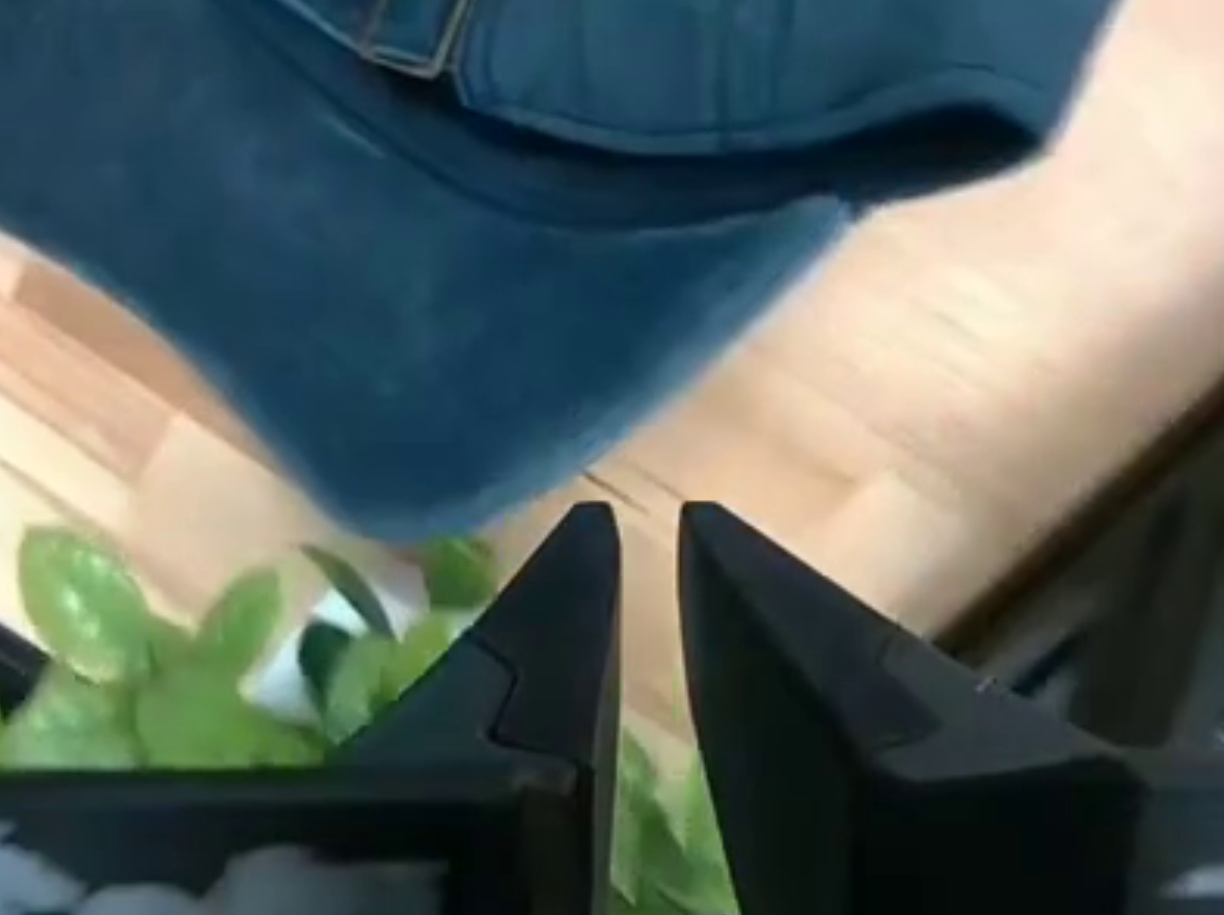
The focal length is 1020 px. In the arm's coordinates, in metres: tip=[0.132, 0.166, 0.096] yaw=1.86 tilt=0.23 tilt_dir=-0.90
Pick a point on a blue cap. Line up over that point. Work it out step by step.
Blue cap: pixel (443, 98)
Going straight down, the gripper lands at: (711, 365)
Error right in the image ≈ -0.052 m
Error up in the image ≈ 0.032 m
Image right, in the arm's axes = (cos(yaw), sin(yaw)) = (cos(1.86), sin(1.86)) = (-0.285, 0.958)
Image up, in the arm's axes = (-sin(yaw), cos(yaw)) = (-0.958, -0.285)
Move = error right × image right + error up × image up = -0.052 × (-0.285, 0.958) + 0.032 × (-0.958, -0.285) = (-0.016, -0.059) m
Goal = tip + move = (0.132, 0.166) + (-0.016, -0.059) = (0.116, 0.107) m
Distance to move = √((-0.016)² + (-0.059)²) = 0.061 m
Lined up before the move (within 0.02 m)? 0.061 ≥ 0.02, so no
